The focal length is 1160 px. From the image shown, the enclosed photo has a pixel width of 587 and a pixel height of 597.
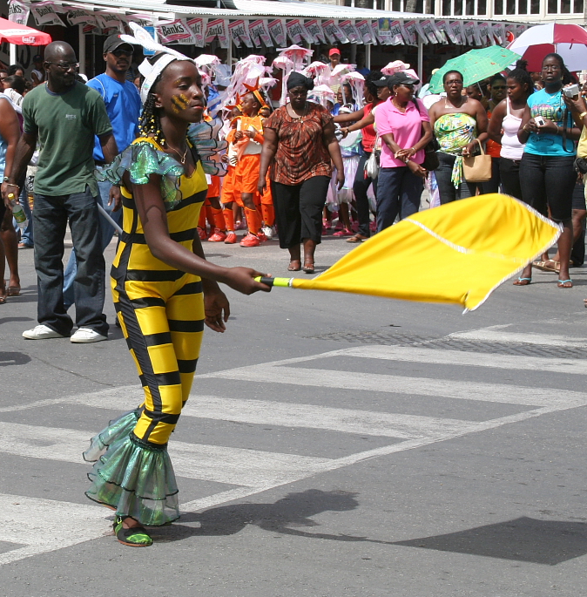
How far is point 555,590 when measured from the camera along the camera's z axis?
4117 mm

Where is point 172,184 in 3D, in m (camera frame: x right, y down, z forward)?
(-0.47, -0.44, 4.46)

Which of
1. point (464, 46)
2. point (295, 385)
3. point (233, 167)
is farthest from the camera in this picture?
point (464, 46)

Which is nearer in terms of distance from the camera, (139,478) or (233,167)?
(139,478)

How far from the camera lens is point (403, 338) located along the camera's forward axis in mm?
9352

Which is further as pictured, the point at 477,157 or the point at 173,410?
the point at 477,157

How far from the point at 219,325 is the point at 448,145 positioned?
845cm

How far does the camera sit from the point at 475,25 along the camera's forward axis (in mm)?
28730

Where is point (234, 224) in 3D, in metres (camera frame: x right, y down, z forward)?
(-0.80, -1.01, 15.75)

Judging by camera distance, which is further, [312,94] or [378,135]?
[312,94]

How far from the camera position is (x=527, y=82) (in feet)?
40.0

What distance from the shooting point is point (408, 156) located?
1279 centimetres

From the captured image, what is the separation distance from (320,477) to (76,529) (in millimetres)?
1296

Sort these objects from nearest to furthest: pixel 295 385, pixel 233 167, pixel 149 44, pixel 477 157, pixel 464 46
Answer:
pixel 149 44, pixel 295 385, pixel 477 157, pixel 233 167, pixel 464 46

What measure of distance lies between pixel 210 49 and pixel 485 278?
19.7m

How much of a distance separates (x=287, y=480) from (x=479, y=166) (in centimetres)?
800

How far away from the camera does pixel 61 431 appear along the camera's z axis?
638cm

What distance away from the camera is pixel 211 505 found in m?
5.09

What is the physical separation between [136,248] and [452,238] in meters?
1.26

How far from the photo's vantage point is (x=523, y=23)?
102 feet

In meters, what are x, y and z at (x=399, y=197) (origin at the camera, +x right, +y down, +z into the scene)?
(1.20, -1.15, 13.14)

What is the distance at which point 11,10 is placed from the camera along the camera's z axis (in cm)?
1925

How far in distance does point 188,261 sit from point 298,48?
43.6ft
